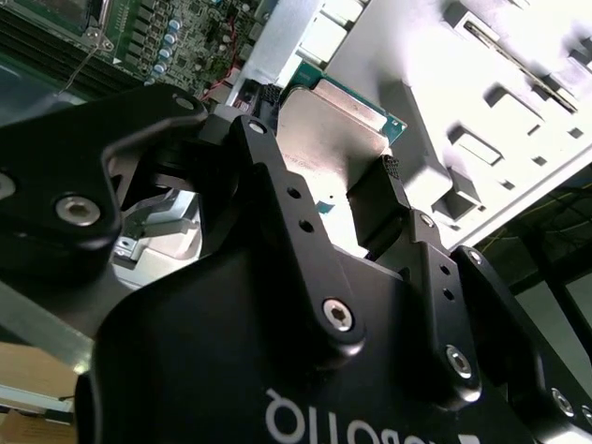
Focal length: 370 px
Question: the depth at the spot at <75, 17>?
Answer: 0.299 meters.

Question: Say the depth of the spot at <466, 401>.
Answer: 0.073 meters.

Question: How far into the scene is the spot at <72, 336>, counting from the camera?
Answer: 0.060 meters.

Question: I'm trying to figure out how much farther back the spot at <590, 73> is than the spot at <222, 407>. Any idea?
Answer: 0.273 meters.

